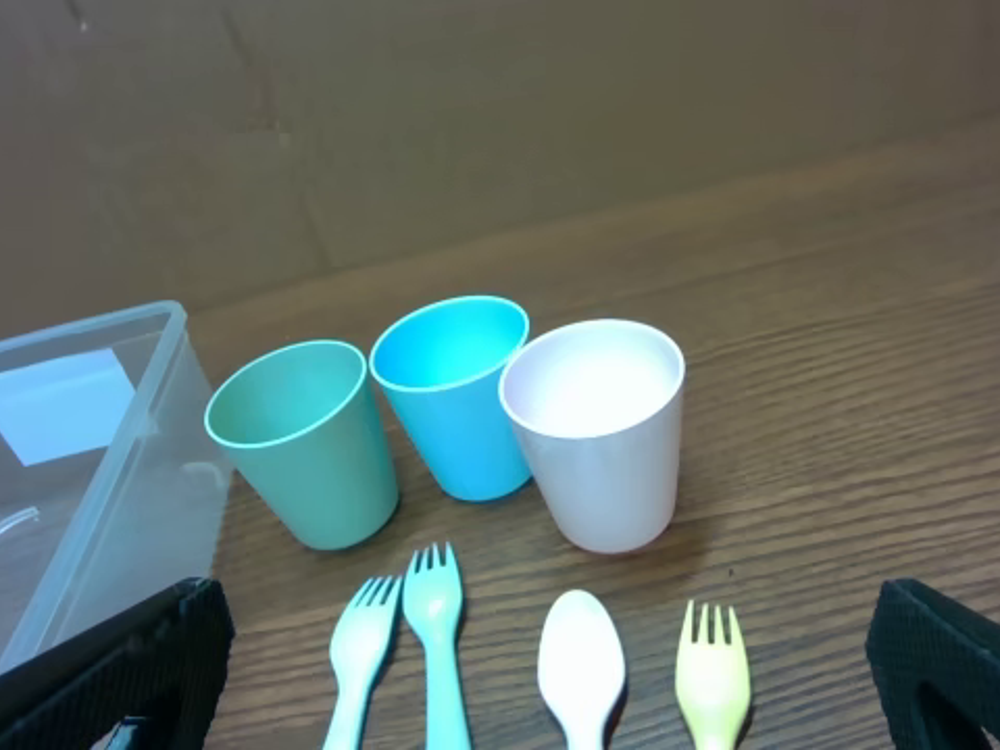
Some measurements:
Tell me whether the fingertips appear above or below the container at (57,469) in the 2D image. Below
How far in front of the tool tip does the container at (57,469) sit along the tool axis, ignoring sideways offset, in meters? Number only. 0.269
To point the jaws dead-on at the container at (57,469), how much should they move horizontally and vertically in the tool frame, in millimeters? left: 293, down: 150
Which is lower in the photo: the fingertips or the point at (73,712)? The point at (73,712)
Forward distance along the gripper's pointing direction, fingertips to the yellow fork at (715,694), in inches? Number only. 3.7
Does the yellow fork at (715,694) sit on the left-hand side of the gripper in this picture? No
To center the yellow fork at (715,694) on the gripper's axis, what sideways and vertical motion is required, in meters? right: 0.060, down: 0.127
